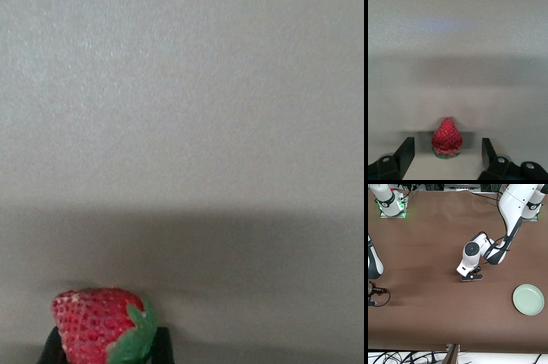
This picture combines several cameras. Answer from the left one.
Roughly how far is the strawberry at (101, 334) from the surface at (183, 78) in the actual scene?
The strawberry at (101, 334) and the surface at (183, 78) sit about 9.0 cm from each other.
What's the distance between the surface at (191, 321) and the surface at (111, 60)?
In the real scene, the surface at (191, 321) and the surface at (111, 60) are separated by 9.8 cm, point to point.
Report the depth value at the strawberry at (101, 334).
Relative to the camera, the strawberry at (101, 334) sits at a depth of 13.4 cm.
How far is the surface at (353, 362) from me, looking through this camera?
Seen from the camera, the surface at (353, 362) lies at a depth of 16.3 cm.
